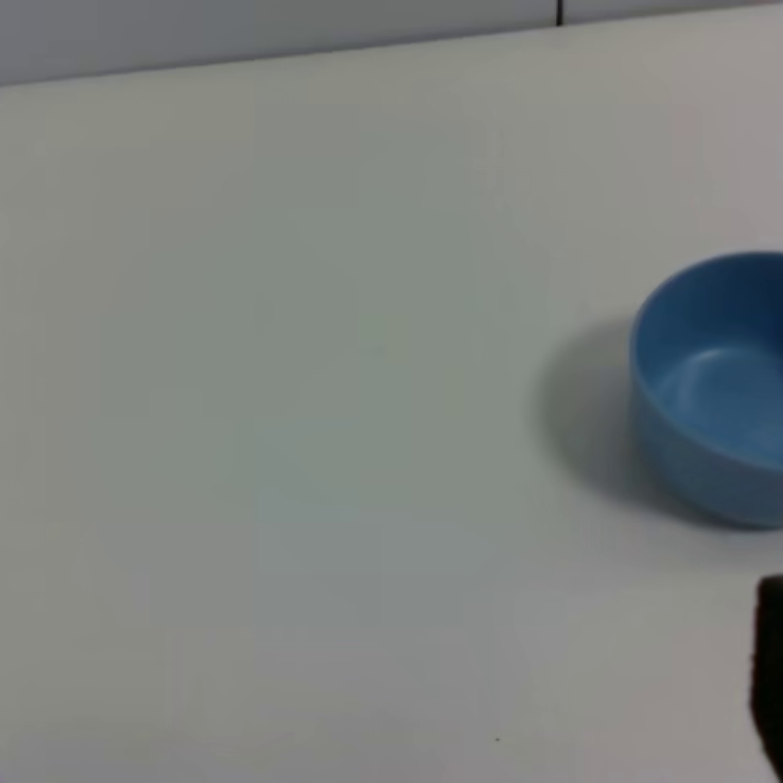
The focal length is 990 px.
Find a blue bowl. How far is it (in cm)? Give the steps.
Pixel: (759, 390)
Endpoints: (755, 253), (755, 527)
Apparent size = 527 - 253 = 274 px
Real size ≈ 11.8 cm
Depth = focal length * real size / apparent size = 990 * 11.8 / 274 = 42.6 cm
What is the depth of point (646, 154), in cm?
57.8
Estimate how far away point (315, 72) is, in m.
0.666
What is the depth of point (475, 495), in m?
0.436
